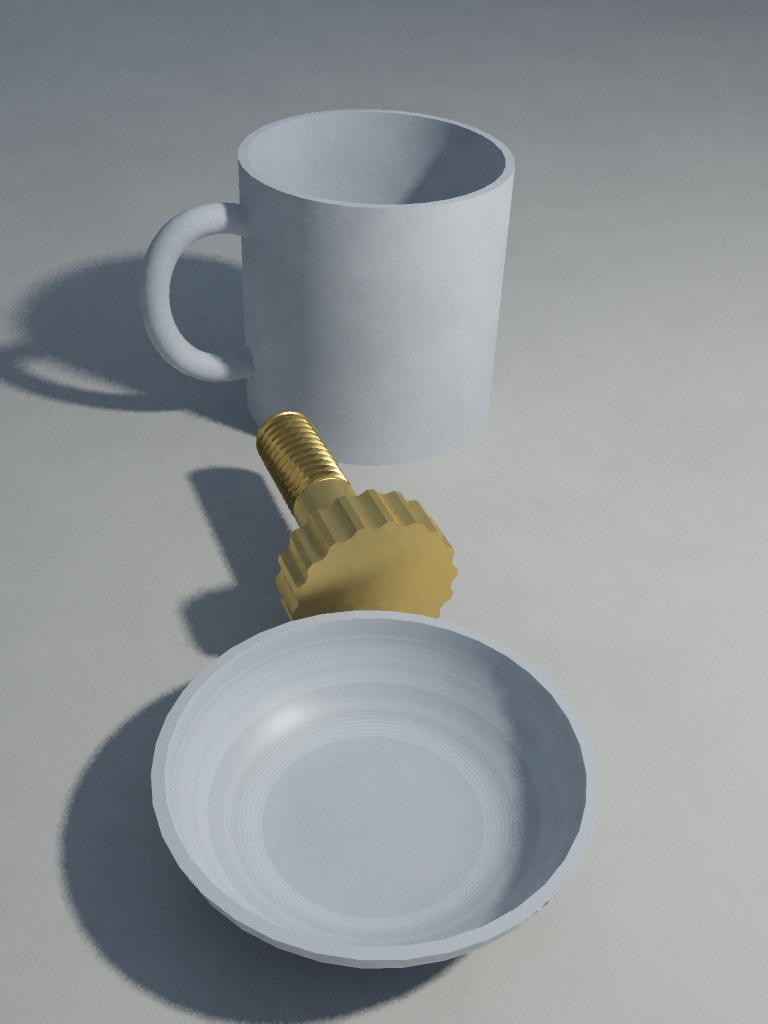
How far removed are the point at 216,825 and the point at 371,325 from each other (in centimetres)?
17.2

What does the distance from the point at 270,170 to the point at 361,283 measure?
0.247ft

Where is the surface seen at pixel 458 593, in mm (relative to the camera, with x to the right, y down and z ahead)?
(23, 25, 353)

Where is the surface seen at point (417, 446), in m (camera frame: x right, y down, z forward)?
(0.012, -0.023, 0.405)

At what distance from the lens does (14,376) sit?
17.50 inches

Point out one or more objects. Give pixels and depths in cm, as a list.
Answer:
- bolt [349, 535]: 30.1 cm

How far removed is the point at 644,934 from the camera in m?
0.26

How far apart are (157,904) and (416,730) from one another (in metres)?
0.08

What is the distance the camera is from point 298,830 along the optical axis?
27.6 centimetres

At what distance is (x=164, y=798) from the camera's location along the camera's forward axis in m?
0.25

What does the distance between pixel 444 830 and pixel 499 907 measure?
2.9 centimetres

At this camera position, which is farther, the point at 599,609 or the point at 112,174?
the point at 112,174

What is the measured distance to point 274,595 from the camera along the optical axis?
0.35 meters

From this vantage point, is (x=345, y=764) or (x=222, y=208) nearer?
(x=345, y=764)

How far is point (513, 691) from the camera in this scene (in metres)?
0.29

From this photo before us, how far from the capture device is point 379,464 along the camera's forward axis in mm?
406

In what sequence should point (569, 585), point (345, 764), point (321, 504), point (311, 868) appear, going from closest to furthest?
1. point (311, 868)
2. point (345, 764)
3. point (321, 504)
4. point (569, 585)

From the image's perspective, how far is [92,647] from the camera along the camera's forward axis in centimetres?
32.8
